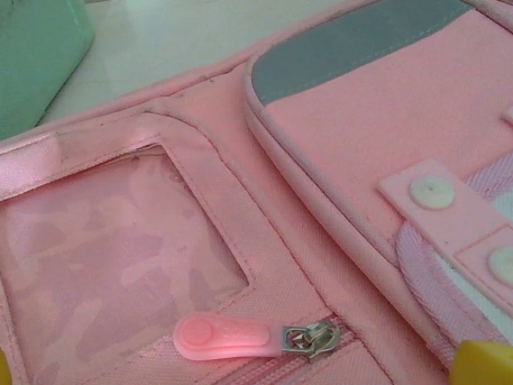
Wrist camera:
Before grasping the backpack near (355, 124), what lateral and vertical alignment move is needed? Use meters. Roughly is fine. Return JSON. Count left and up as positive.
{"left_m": -0.05, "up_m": 0.02}
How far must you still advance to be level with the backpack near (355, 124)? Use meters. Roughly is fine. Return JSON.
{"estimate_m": 0.10}
